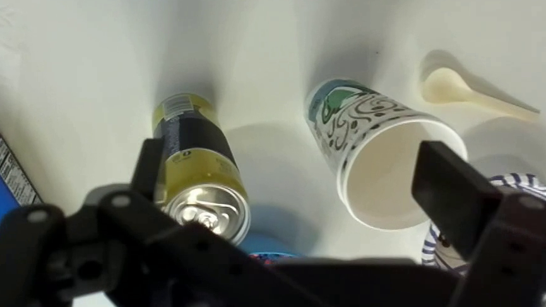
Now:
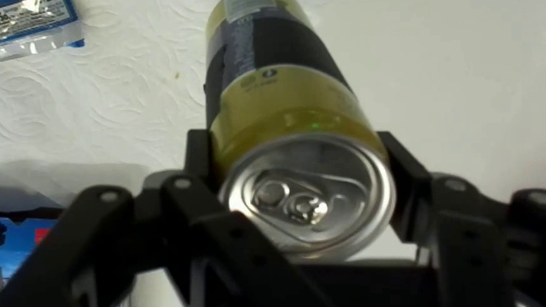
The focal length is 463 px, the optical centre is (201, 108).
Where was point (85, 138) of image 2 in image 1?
out of view
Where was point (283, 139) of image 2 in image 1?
moved
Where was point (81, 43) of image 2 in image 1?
out of view
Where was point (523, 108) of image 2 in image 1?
out of view
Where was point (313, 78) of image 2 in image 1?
moved
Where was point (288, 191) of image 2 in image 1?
moved
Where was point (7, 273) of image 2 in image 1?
out of view
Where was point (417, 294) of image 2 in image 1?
on the gripper
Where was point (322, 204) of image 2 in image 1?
moved
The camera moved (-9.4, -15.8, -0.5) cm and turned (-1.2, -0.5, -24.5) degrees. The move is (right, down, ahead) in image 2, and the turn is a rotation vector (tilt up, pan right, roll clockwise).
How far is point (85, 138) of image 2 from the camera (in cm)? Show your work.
Same point in image 1: out of view, so can't triangulate
Estimated depth ≈ 35.8 cm
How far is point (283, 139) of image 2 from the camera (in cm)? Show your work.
Same point in image 1: it moved, so can't triangulate
Estimated depth ≈ 13.2 cm
